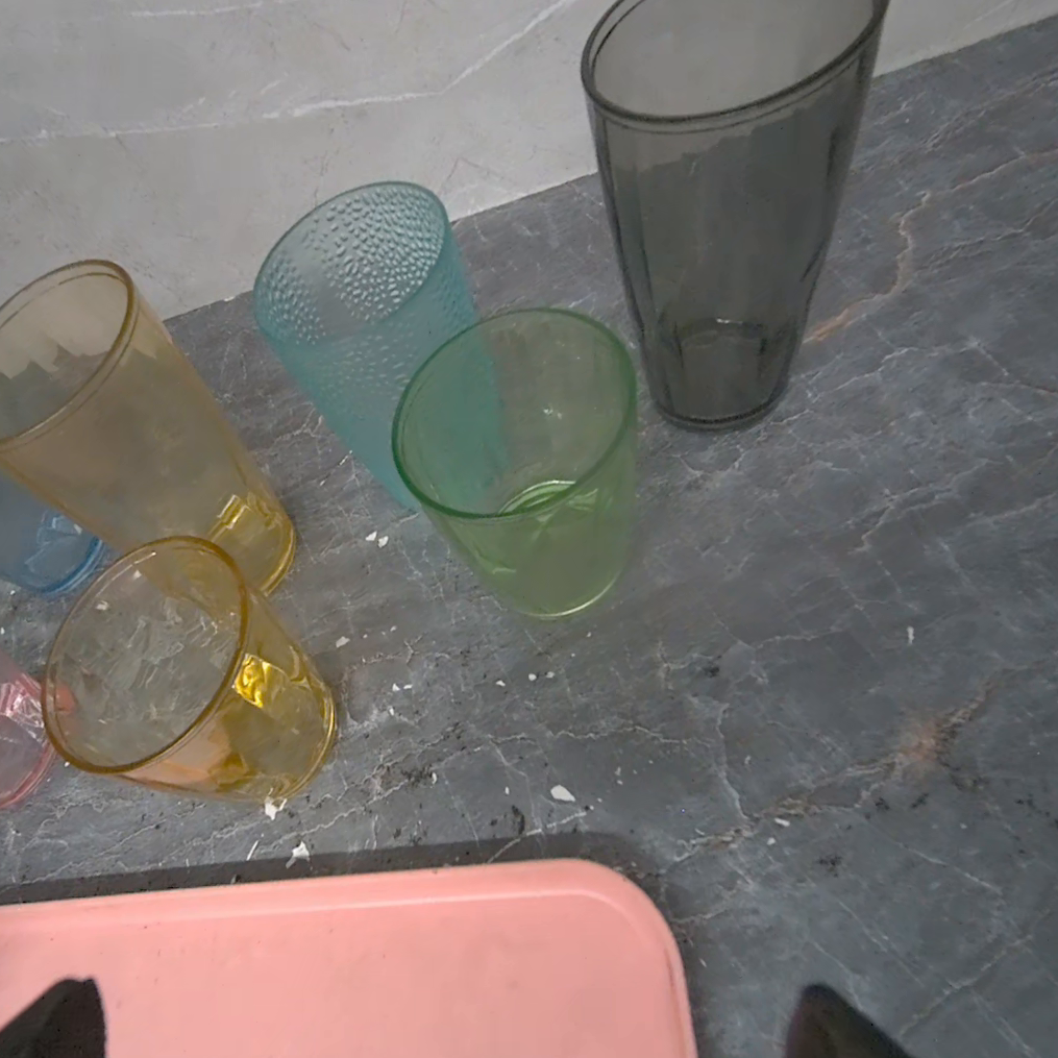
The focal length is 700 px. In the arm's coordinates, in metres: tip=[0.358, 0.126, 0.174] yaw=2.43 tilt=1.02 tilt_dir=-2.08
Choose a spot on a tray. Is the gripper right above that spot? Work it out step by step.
Tray: pixel (407, 1053)
Spot straight below the gripper: (595, 1030)
Error right in the image: about -0.065 m
Error up in the image: about -0.004 m
Image right, in the arm's axes = (cos(yaw), sin(yaw)) = (cos(2.43), sin(2.43)) = (-0.757, 0.653)
Image up, in the arm's axes = (-sin(yaw), cos(yaw)) = (-0.653, -0.757)
Move = error right * image right + error up * image up = -0.065 * (-0.757, 0.653) + (-0.004) * (-0.653, -0.757) = (0.052, -0.039) m
New position = tip + move = (0.358, 0.126) + (0.052, -0.039) = (0.410, 0.087) m
Length of the move = sqrt(0.052^2 + (-0.039)^2) = 0.065 m
Lined up (within 0.02 m)? 0.065 >= 0.02, so no
